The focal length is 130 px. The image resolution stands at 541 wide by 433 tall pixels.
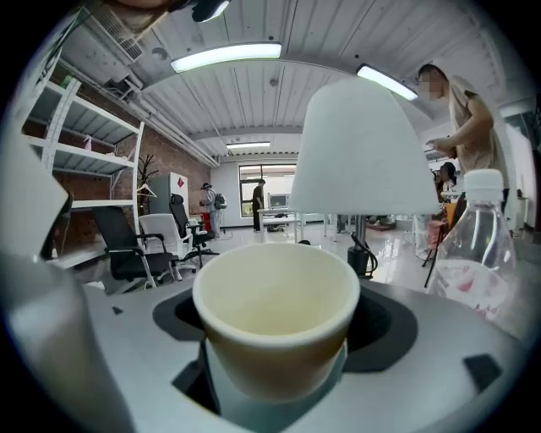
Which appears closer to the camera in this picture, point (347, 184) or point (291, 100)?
point (347, 184)

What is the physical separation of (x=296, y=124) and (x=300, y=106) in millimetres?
689

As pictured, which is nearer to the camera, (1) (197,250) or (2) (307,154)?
(2) (307,154)

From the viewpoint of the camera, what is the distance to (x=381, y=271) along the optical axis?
1.29 metres

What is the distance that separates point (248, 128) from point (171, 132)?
184.5 cm

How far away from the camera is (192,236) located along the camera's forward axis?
5.271 feet

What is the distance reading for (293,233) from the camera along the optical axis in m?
3.66

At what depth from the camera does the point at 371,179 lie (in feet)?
0.30

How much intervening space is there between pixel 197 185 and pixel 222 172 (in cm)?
113.4

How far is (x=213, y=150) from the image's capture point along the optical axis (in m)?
3.89

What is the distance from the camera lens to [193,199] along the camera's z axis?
11.227ft

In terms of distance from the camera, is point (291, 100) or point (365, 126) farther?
point (291, 100)

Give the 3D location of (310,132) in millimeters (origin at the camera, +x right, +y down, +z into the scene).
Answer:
(49, -112, 150)

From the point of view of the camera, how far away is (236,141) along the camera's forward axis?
11.693 ft

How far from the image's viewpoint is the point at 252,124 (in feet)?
9.23

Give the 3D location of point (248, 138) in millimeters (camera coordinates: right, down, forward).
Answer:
(-761, -2337, 3466)

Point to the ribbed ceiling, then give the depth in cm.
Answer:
(253, 101), 201.1 cm

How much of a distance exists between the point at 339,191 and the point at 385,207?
0.04m
